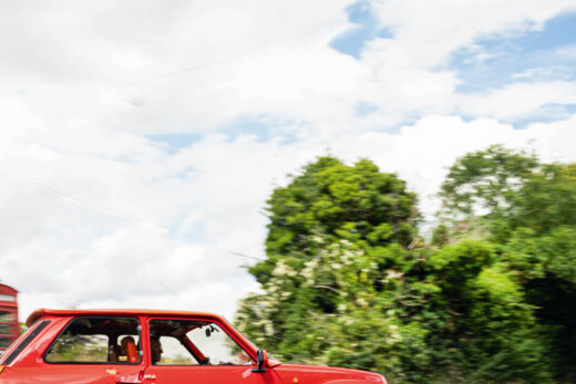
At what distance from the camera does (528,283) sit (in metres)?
30.2

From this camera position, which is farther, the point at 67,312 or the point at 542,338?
the point at 542,338

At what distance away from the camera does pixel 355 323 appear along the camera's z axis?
22550mm

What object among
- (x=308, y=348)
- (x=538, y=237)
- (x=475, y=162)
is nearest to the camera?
(x=308, y=348)

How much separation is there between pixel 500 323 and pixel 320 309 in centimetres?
571

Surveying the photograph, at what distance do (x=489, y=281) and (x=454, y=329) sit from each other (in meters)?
2.11

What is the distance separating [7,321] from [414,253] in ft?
46.9

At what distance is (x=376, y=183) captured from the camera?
92.2 ft

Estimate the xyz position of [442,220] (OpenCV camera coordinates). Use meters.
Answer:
(4.85, 0.92, 28.75)

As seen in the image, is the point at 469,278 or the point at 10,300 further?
the point at 469,278

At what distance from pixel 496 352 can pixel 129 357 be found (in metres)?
19.2

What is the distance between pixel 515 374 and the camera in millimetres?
27007

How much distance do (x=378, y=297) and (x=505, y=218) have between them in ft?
47.5

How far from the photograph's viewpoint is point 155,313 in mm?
9494

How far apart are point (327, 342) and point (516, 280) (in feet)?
32.6

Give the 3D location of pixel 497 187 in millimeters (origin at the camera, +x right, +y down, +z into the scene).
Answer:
(10402, -213, 45578)

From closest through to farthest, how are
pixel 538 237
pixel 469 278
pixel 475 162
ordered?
1. pixel 469 278
2. pixel 538 237
3. pixel 475 162

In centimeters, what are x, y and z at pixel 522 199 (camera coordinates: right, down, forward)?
(949, 32, 3733)

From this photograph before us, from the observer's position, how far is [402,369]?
2376cm

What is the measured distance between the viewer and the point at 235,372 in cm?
956

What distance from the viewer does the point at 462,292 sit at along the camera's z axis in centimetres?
2648

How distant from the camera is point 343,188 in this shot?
2789cm

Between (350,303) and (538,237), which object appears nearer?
(350,303)
